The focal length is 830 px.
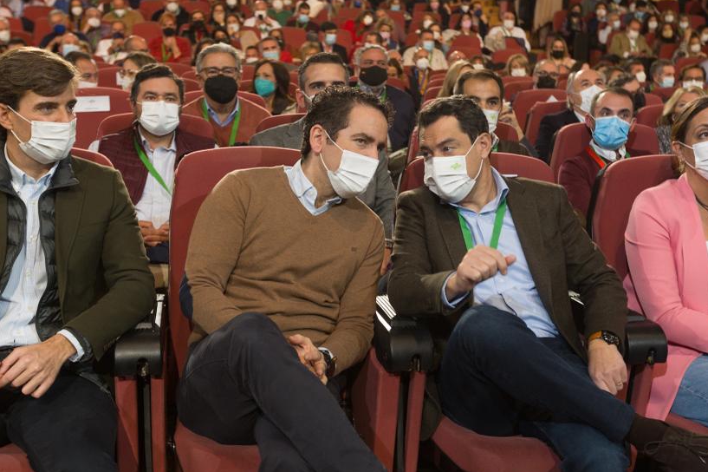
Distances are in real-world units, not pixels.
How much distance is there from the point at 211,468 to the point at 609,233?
4.22ft

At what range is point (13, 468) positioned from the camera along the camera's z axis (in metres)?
1.49

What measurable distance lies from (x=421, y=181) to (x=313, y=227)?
459mm

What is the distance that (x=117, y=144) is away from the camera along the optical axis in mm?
2850

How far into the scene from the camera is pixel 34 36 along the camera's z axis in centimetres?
858

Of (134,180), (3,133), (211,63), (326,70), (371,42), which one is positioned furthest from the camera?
(371,42)

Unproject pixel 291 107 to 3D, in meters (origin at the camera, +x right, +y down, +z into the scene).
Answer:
(-0.32, -0.66, 4.22)

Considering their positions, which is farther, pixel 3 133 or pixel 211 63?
pixel 211 63

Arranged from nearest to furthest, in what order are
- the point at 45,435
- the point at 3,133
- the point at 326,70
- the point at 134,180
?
the point at 45,435 → the point at 3,133 → the point at 134,180 → the point at 326,70

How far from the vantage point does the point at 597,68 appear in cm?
836

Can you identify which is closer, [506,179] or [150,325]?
[150,325]

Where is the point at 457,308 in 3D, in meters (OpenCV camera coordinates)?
(0.24, 0.17, 1.94)

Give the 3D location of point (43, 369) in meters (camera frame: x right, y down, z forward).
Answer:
(-0.61, 0.26, 1.59)

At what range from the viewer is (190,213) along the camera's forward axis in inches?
78.9

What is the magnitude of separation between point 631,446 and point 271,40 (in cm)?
573

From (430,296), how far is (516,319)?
191mm

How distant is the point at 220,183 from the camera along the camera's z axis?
190 centimetres

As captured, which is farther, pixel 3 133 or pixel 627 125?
pixel 627 125

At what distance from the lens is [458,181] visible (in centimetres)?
204

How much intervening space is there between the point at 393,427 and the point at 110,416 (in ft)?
1.94

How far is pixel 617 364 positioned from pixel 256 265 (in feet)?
2.67

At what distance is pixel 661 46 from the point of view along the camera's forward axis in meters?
11.2

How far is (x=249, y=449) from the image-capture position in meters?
1.62
